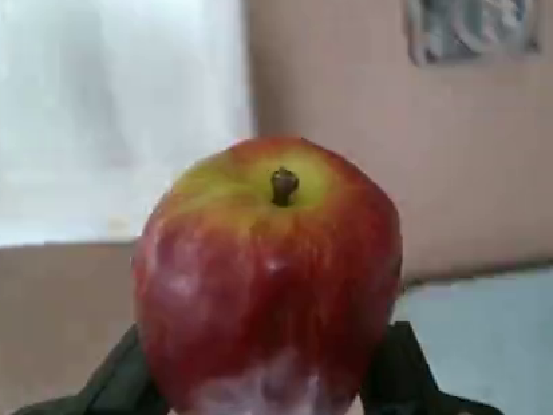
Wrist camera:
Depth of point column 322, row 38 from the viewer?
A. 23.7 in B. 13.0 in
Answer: B. 13.0 in
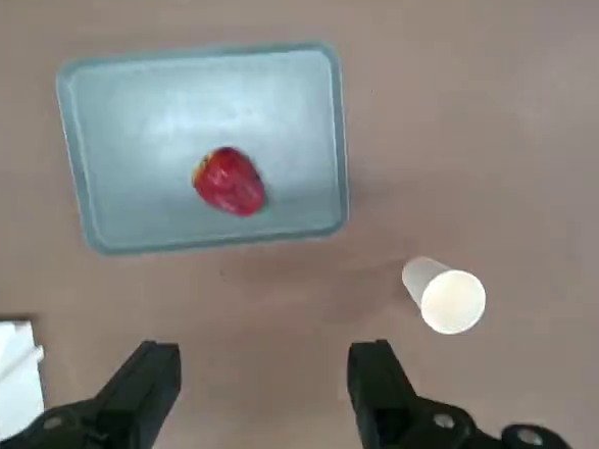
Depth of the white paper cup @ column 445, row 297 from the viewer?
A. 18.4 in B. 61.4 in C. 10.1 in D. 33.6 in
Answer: A. 18.4 in
